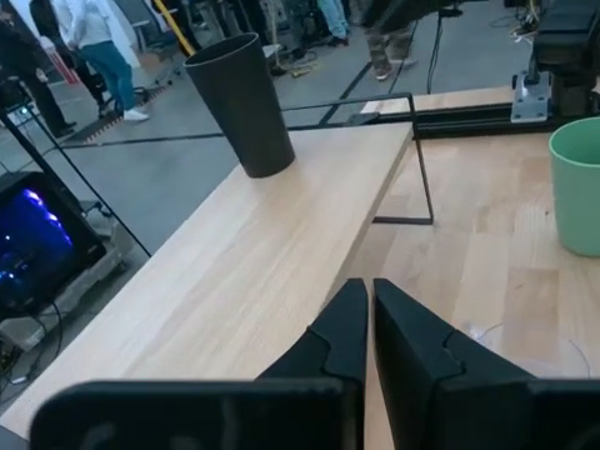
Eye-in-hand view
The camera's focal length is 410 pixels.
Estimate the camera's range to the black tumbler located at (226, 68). Approximately 36.3 centimeters.
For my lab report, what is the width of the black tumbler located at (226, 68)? Approximately 6.5 centimeters.
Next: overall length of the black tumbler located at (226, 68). Approximately 14.0 centimeters.
